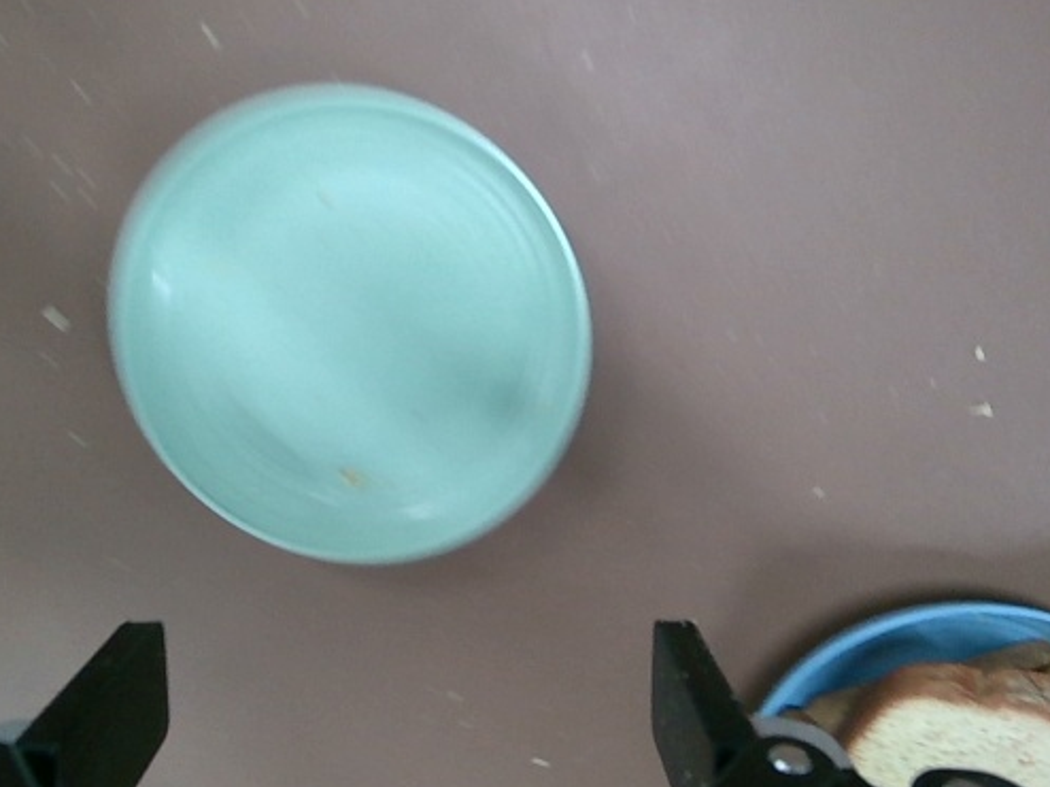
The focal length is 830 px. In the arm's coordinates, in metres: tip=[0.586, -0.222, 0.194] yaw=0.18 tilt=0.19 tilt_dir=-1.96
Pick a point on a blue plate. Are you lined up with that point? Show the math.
Blue plate: at (925, 637)
Where the gripper would land: (485, 358)
Error right in the picture ≈ 0.194 m
Error up in the picture ≈ -0.126 m
Picture right, in the arm's axes = (cos(yaw), sin(yaw)) = (cos(0.18), sin(0.18)) = (0.984, 0.179)
Picture up, in the arm's axes = (-sin(yaw), cos(yaw)) = (-0.179, 0.984)
Move = error right × picture right + error up × picture up = 0.194 × (0.984, 0.179) + (-0.126) × (-0.179, 0.984) = (0.213, -0.089) m
Goal = tip + move = (0.586, -0.222) + (0.213, -0.089) = (0.799, -0.311) m
Distance to move = √(0.213² + (-0.089)²) = 0.231 m
Lined up (within 0.02 m)? 0.231 ≥ 0.02, so no
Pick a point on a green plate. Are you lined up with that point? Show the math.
Green plate: at (351, 317)
Where the gripper would land: (485, 358)
Error right in the picture ≈ -0.059 m
Error up in the picture ≈ 0.018 m
Picture right, in the arm's axes = (cos(yaw), sin(yaw)) = (cos(0.18), sin(0.18)) = (0.984, 0.179)
Picture up, in the arm's axes = (-sin(yaw), cos(yaw)) = (-0.179, 0.984)
Move = error right × picture right + error up × picture up = -0.059 × (0.984, 0.179) + 0.018 × (-0.179, 0.984) = (-0.061, 0.007) m
Goal = tip + move = (0.586, -0.222) + (-0.061, 0.007) = (0.525, -0.215) m
Distance to move = √((-0.061)² + 0.007²) = 0.061 m
Lined up (within 0.02 m)? 0.061 ≥ 0.02, so no
